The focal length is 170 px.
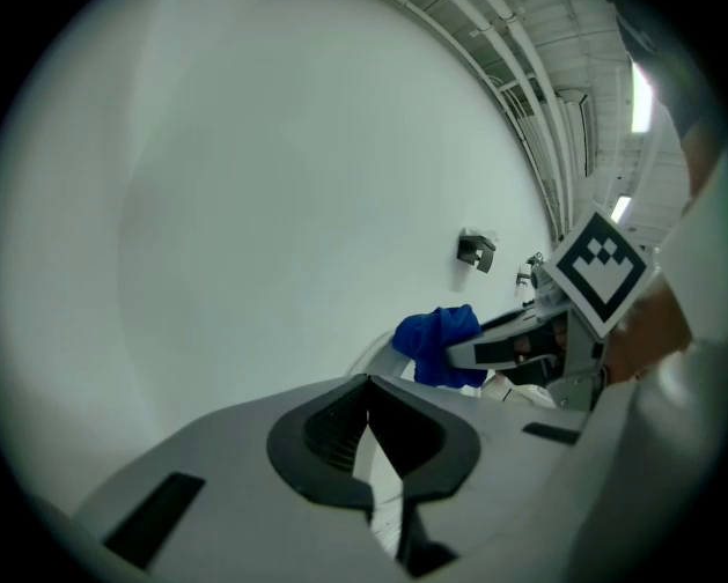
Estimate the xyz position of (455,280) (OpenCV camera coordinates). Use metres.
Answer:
(0.401, -0.048, 0.713)

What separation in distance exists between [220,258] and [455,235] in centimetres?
79.3

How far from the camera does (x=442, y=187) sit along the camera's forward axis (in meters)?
0.588

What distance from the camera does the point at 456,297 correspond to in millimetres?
741

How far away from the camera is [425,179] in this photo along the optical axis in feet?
1.770

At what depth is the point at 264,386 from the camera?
395mm

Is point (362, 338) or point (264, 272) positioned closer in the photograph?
point (264, 272)

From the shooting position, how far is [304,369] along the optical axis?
44.6cm

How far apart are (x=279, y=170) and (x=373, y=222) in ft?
0.901

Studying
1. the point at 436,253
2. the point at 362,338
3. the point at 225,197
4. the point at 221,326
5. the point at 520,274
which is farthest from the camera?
the point at 520,274

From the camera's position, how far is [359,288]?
48.8 cm

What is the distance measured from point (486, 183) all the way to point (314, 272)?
1.036m

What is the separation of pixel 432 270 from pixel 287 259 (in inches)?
19.51

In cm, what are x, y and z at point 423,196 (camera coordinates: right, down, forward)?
(20.5, -33.3, 54.5)

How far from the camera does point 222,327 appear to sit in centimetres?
33.2

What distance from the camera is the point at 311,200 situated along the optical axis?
0.382 m

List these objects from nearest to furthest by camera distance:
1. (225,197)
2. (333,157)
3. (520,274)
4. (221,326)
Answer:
1. (225,197)
2. (221,326)
3. (333,157)
4. (520,274)

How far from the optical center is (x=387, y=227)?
0.497m

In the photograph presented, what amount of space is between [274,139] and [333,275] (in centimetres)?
37.0

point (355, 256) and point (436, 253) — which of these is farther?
point (436, 253)

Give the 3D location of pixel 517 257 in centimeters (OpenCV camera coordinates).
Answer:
(129.8, -28.7, 117.6)

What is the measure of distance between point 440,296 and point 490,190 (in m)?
0.737

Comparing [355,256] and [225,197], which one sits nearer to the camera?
[225,197]
